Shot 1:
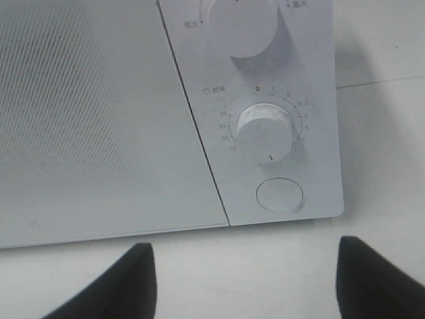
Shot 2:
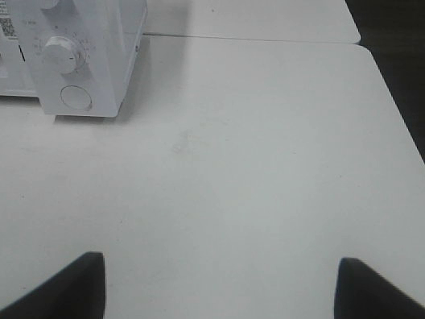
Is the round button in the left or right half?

left

